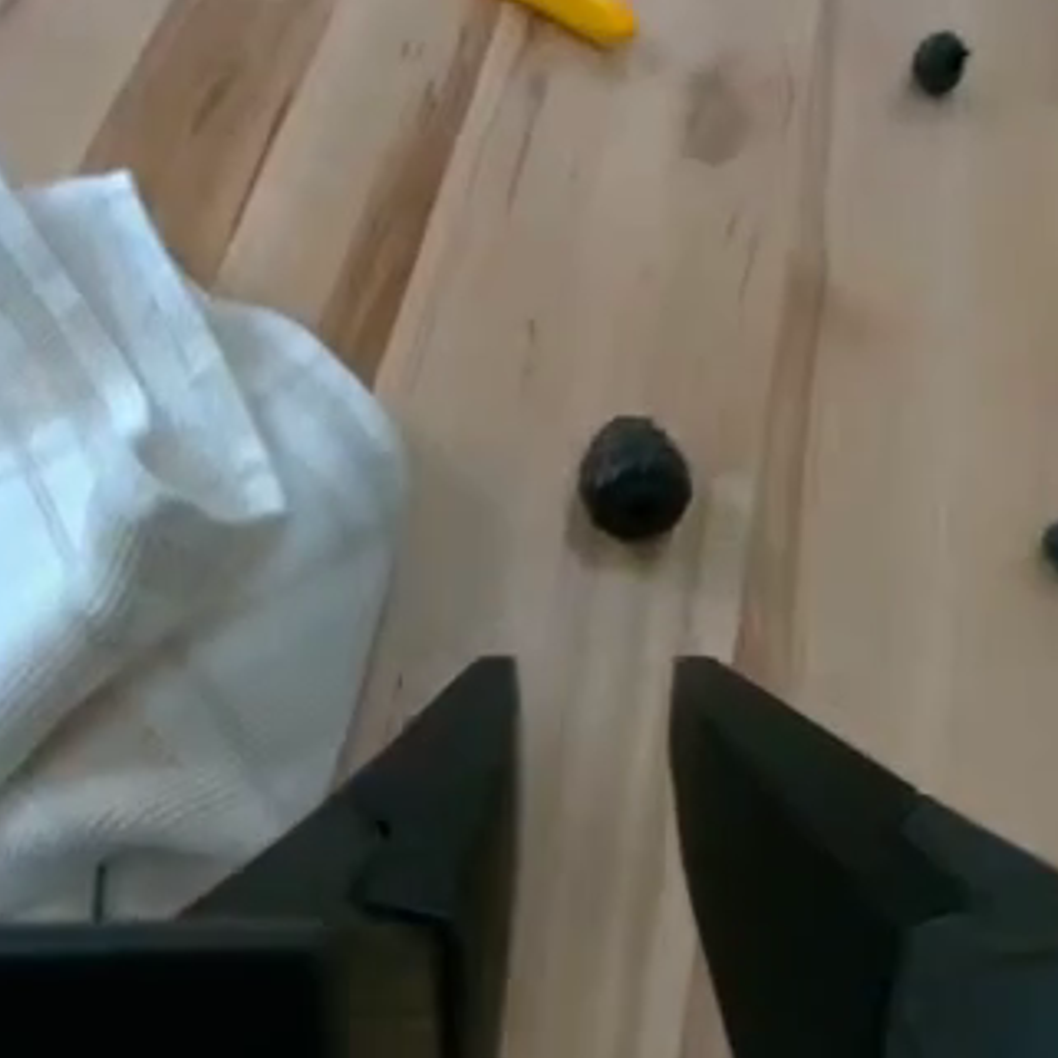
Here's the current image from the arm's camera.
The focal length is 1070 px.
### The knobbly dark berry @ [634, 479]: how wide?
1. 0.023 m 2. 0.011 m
1

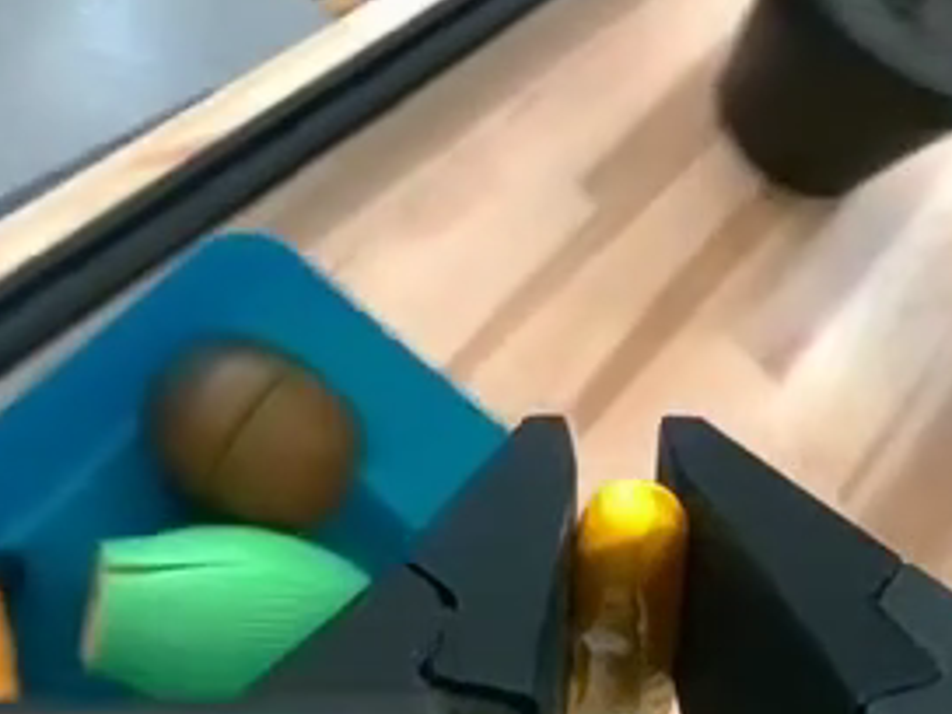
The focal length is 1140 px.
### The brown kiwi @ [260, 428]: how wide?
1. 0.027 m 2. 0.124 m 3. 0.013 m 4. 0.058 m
4

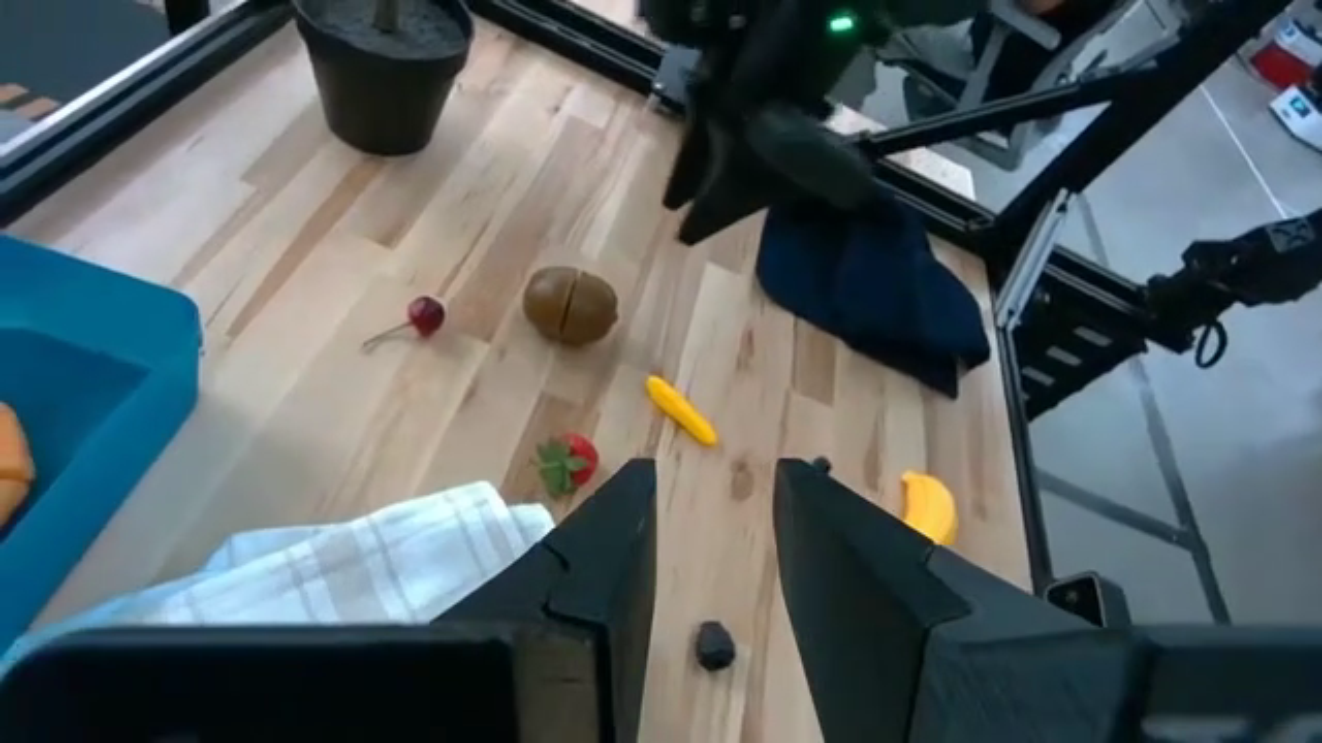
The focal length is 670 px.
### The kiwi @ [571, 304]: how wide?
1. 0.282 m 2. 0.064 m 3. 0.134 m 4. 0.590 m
2

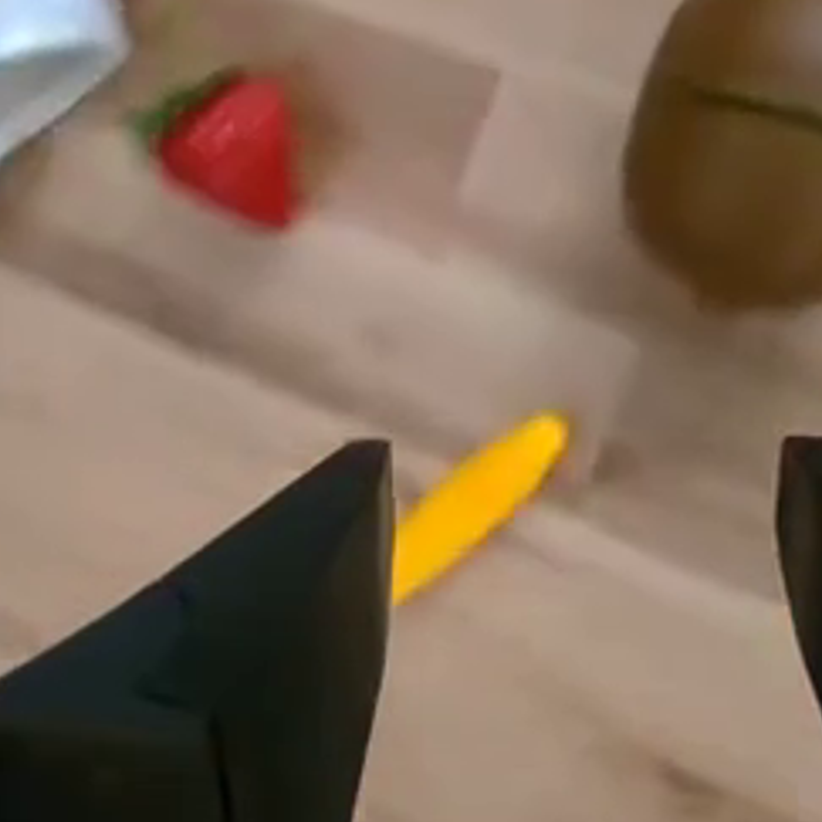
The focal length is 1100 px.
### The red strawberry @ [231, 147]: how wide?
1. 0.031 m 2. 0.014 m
1

